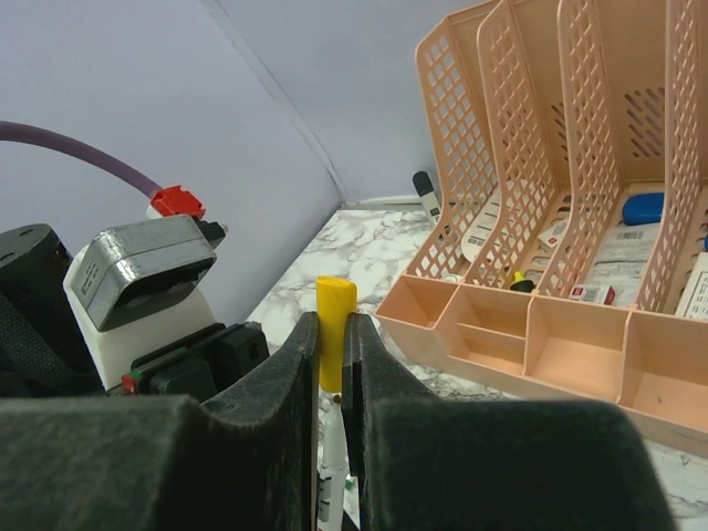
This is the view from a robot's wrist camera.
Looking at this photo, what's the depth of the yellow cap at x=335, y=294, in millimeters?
134
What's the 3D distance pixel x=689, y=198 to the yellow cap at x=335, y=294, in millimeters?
481
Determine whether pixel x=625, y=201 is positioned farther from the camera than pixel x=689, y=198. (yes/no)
yes
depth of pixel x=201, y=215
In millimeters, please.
197
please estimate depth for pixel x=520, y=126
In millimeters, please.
517
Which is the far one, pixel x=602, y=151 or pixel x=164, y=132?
pixel x=164, y=132
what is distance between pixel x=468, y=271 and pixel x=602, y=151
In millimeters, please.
207
